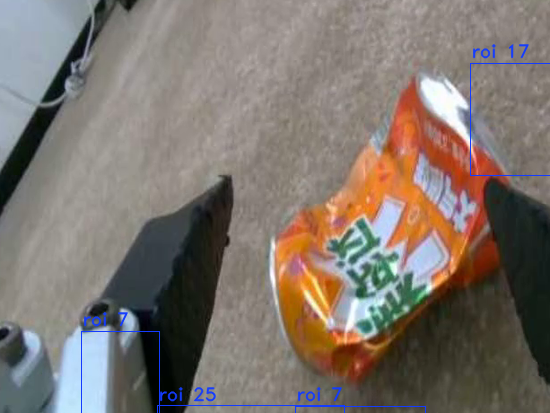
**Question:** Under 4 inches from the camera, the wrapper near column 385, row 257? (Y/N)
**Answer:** N

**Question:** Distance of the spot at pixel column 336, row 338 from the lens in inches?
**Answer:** 6.3

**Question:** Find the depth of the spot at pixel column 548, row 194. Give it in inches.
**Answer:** 6.6

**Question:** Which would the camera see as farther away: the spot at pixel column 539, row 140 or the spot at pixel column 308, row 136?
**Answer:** spot at pixel column 308, row 136

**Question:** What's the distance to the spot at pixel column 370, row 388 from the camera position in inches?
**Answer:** 7.5

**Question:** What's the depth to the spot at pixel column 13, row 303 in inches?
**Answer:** 28.9

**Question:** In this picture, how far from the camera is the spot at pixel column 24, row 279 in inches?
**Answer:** 29.6

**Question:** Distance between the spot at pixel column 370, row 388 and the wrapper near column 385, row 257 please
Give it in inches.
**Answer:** 1.9

